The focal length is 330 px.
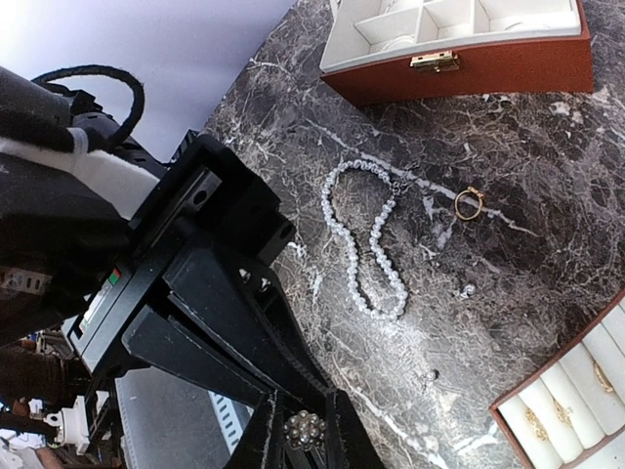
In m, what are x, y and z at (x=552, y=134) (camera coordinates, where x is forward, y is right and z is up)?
(0.185, 0.176, 0.071)

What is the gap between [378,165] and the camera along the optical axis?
0.948 feet

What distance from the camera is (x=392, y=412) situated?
8.66 inches

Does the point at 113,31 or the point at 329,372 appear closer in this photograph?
the point at 329,372

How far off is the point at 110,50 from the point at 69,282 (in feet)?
1.954

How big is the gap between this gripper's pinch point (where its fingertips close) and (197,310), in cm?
4.4

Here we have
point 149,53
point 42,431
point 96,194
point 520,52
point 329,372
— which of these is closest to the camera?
point 96,194

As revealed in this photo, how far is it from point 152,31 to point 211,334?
23.14 inches

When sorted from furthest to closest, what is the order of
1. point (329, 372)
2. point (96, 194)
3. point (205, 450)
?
1. point (205, 450)
2. point (329, 372)
3. point (96, 194)

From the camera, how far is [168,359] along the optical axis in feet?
0.318

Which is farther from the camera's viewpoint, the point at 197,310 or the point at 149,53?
the point at 149,53

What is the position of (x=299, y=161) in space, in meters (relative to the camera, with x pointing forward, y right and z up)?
(0.366, -0.005, 0.082)

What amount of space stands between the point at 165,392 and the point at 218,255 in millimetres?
463

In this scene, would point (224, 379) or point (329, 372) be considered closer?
point (224, 379)

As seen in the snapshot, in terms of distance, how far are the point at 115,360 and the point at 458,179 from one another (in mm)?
243

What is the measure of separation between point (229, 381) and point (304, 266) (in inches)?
8.90

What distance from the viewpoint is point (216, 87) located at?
59.7cm

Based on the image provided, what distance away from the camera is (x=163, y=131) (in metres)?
0.615

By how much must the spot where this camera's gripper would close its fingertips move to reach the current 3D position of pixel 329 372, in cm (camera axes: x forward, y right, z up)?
(17.5, 2.2, -6.5)

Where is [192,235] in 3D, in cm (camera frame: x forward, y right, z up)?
(10.2, -3.5, 0.0)

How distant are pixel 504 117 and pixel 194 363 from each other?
0.257 m

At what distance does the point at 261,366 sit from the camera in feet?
0.319

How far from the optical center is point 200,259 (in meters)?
0.098

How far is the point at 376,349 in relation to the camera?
0.245 m

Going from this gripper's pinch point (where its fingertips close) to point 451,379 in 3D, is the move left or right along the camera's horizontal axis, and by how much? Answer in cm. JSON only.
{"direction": "right", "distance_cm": 10.0}

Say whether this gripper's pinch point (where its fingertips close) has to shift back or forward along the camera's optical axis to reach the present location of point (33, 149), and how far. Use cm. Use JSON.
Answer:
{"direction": "back", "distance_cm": 4.0}

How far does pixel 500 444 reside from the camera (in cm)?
16.0
